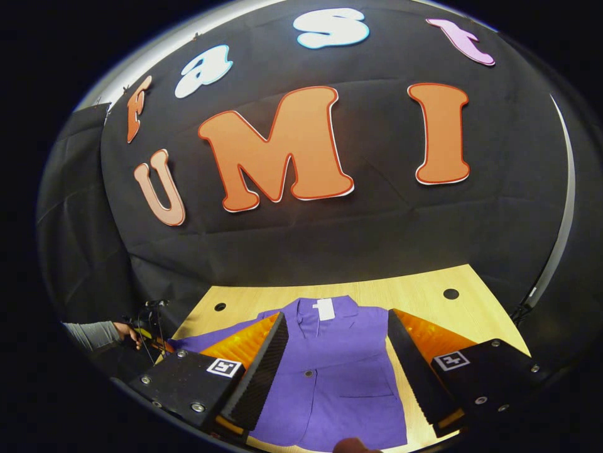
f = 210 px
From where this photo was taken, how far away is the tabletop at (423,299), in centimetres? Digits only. 50.5
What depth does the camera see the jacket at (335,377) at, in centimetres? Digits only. 32.5
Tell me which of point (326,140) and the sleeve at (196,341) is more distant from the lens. sleeve at (196,341)
